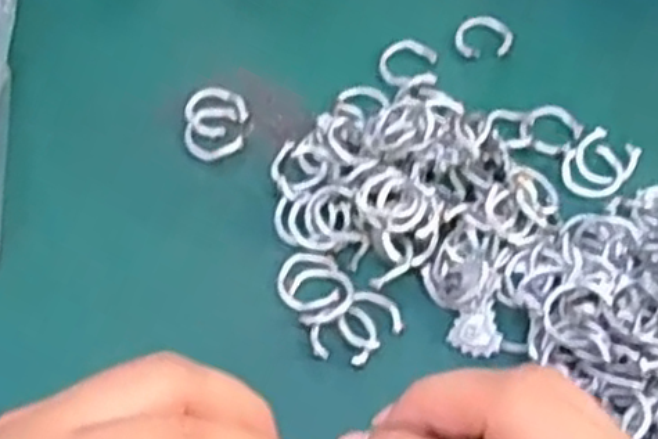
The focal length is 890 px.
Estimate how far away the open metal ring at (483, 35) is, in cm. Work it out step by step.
Endpoints: (453, 38), (514, 38)
Real span ≈ 2.9 cm
Span in pixels = 514 - 453 = 61 px
Depth = focal length × real span / span in pixels = 890 × 2.9 / 61 = 42.3 cm
